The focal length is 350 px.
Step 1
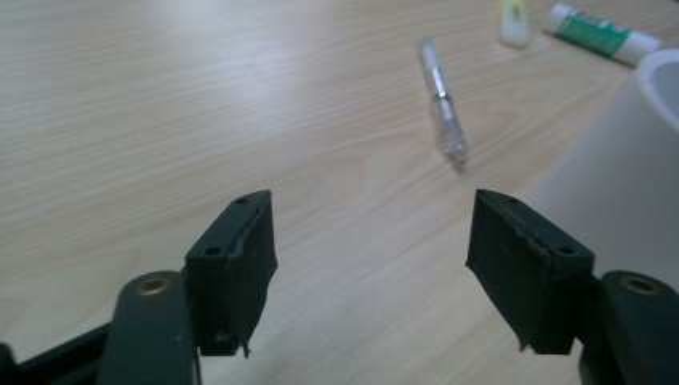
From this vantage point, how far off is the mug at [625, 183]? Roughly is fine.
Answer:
Depth: 12 centimeters.
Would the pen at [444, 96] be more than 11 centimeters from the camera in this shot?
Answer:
Yep.
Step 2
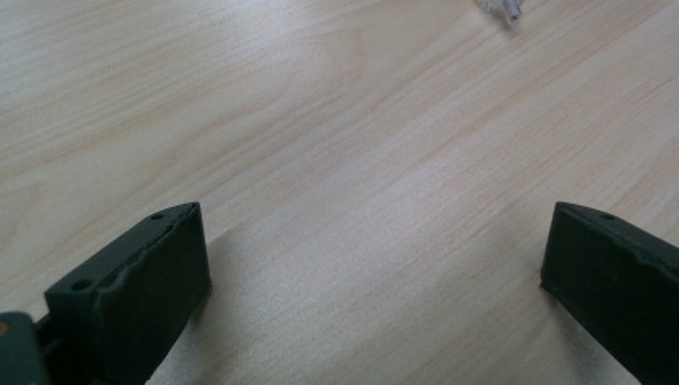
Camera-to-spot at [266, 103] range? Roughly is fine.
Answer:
It's about 13 centimeters away.
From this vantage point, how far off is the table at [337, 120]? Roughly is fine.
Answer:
I'd estimate 12 centimeters.
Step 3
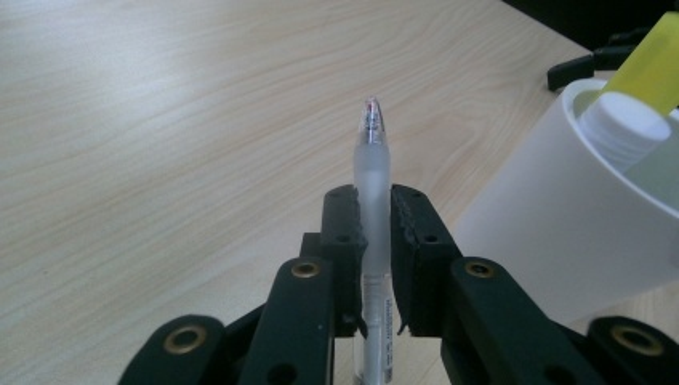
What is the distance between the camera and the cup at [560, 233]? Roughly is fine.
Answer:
Maybe 14 centimeters.
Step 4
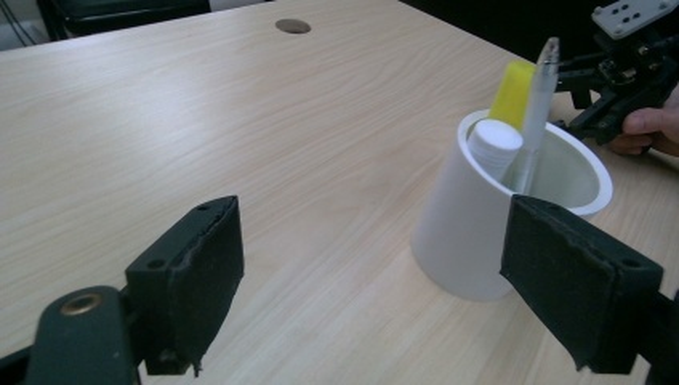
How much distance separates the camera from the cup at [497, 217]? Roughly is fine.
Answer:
18 centimeters.
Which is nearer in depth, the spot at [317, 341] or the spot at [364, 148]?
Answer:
The spot at [317, 341].
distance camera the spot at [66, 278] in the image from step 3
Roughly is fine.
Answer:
It's roughly 15 centimeters from the lens.
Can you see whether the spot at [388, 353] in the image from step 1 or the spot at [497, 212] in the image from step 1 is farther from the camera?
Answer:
I'd go with the spot at [388, 353] in the image from step 1.
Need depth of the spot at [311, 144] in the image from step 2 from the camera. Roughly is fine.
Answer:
Approximately 12 centimeters.
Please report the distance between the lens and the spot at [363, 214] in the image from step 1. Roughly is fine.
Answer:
I'd estimate 19 centimeters.
